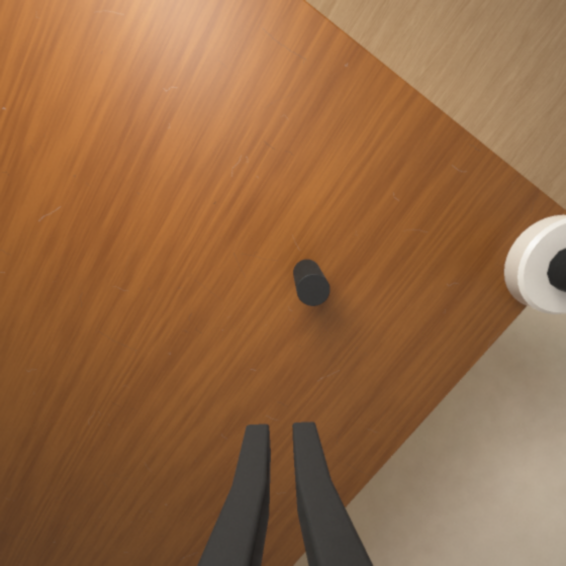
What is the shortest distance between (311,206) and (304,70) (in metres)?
0.106

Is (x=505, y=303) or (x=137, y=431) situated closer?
(x=505, y=303)

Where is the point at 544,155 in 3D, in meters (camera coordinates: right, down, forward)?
(0.767, -0.375, 0.909)

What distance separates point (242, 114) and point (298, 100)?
0.157ft

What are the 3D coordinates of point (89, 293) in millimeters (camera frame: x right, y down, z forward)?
(-184, 10, 295)

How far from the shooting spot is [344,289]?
11.71 inches

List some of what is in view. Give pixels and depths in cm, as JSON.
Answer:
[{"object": "cylinder", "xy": [310, 283], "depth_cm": 23.5}]

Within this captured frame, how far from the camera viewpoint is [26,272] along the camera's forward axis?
28.8 centimetres

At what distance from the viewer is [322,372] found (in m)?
0.321

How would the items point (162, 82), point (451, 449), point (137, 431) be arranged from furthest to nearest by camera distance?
point (451, 449), point (137, 431), point (162, 82)

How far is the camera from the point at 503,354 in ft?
2.134

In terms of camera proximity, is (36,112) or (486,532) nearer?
(36,112)

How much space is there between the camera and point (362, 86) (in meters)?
0.251

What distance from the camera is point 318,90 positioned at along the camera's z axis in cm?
25.2

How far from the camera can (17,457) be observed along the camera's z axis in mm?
344

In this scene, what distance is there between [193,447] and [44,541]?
0.770 feet

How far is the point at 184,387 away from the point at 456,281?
29.2cm

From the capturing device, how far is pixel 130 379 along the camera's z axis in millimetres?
320
